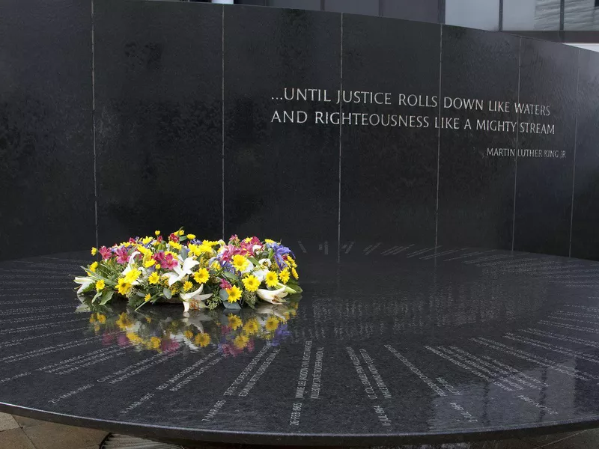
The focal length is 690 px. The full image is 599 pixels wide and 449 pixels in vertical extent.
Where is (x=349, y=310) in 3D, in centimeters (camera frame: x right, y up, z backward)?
(16, -28, -221)

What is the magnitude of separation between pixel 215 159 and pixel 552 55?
382cm

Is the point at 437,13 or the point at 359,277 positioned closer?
the point at 359,277

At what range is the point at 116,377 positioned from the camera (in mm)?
1505

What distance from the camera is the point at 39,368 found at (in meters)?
1.58

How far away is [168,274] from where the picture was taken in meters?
2.16

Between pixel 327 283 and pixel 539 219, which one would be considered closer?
pixel 327 283

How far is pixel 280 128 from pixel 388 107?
1.02 metres

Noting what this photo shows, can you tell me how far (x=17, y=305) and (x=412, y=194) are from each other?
173 inches

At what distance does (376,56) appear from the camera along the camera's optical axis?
593cm

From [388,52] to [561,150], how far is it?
7.89 ft

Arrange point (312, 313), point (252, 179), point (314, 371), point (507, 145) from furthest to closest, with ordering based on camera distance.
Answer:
point (507, 145) → point (252, 179) → point (312, 313) → point (314, 371)

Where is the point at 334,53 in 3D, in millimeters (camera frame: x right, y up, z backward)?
(293, 1441, -5797)

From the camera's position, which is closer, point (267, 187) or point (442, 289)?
point (442, 289)

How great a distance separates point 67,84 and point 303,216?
2.11 m

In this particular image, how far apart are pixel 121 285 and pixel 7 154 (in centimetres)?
340

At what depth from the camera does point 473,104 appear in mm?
6395

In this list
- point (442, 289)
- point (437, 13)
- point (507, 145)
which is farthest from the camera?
point (437, 13)

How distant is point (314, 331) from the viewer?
75.5 inches

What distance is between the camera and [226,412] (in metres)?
1.31

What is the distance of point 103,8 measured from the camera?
526 cm

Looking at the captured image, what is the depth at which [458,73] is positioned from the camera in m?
6.30

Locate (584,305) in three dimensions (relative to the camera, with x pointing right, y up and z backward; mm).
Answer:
(947, -270, -2287)
